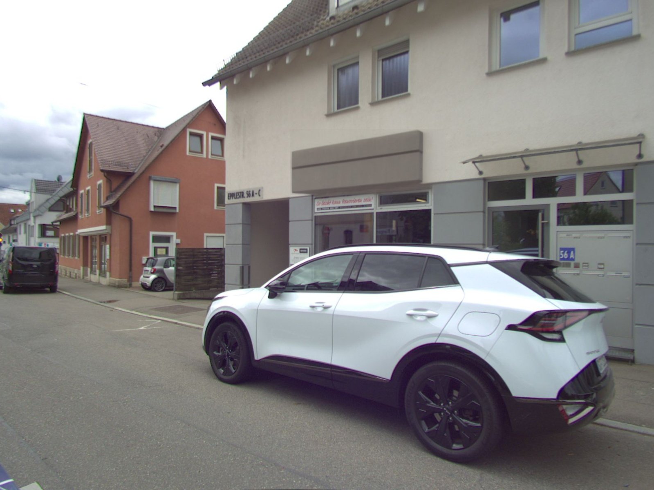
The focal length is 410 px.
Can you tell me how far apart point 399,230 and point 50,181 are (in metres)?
47.7

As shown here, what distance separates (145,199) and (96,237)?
216 inches

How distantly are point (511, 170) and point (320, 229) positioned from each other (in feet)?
14.1

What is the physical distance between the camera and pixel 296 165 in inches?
384

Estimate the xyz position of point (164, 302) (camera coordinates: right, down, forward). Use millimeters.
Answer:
(-5410, 1849, 13178)

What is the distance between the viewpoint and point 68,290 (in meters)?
17.9

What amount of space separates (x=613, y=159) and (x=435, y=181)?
2.63 m

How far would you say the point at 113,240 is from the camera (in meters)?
19.7

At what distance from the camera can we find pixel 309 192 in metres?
9.50

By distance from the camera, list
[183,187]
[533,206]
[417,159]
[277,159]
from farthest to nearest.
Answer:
1. [183,187]
2. [277,159]
3. [417,159]
4. [533,206]

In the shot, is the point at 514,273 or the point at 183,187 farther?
the point at 183,187

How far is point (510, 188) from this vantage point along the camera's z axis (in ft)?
28.1

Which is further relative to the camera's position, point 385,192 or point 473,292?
point 385,192

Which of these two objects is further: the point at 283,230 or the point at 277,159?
the point at 283,230

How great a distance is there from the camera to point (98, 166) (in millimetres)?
21382

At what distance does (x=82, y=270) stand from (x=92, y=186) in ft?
20.1

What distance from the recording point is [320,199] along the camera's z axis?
9397mm

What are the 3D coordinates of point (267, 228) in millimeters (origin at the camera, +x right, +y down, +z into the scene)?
(-1784, -474, 12168)

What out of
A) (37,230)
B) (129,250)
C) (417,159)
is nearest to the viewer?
(417,159)

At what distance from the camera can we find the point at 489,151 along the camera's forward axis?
7172mm

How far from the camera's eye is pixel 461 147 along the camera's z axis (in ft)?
24.5

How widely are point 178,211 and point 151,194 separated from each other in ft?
5.09

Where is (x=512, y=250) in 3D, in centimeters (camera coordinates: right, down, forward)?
(143, 4, 328)
